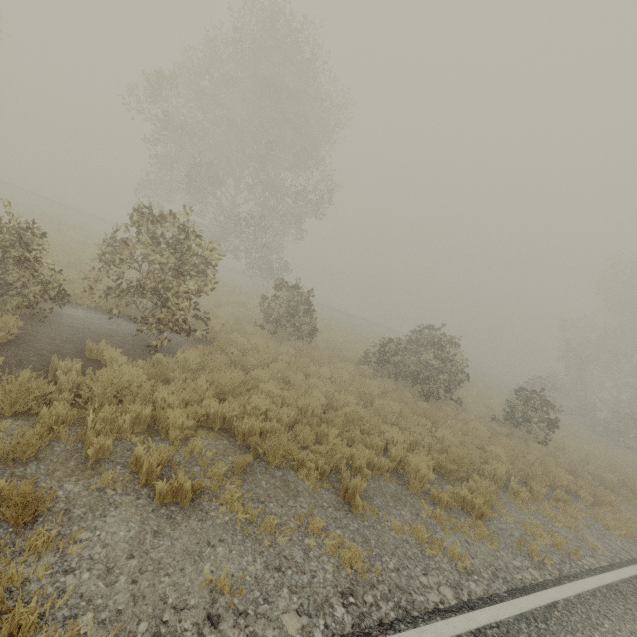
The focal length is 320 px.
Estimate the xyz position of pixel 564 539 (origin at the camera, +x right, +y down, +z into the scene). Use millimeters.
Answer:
(5408, 4862, 6992)

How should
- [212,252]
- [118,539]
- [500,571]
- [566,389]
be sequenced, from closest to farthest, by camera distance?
[118,539] < [500,571] < [212,252] < [566,389]

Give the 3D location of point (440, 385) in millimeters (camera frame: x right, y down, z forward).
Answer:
(5404, 2978, 14117)

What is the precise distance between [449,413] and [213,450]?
1049 centimetres

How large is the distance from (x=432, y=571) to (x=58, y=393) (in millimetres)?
6426

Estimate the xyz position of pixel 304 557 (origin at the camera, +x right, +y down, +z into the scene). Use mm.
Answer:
(-176, 2917, 3881)

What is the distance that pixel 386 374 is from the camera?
15.8m

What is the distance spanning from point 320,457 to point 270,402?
2.10 m

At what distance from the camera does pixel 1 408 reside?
14.6ft

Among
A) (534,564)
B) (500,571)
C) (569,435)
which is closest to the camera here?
(500,571)

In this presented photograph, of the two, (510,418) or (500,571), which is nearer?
(500,571)

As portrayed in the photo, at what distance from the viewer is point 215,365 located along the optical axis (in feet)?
26.6

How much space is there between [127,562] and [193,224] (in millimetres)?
7744

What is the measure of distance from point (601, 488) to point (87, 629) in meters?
13.4

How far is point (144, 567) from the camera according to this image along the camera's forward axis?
3059mm

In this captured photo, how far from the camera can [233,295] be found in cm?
2191

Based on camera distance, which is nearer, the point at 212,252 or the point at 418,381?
the point at 212,252

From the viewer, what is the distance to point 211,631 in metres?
2.76

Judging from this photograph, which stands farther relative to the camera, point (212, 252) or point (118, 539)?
point (212, 252)

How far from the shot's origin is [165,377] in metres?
6.65

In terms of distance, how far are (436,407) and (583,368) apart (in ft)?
98.1

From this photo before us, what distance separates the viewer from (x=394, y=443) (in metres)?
8.12

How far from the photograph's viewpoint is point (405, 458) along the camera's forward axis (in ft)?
23.6
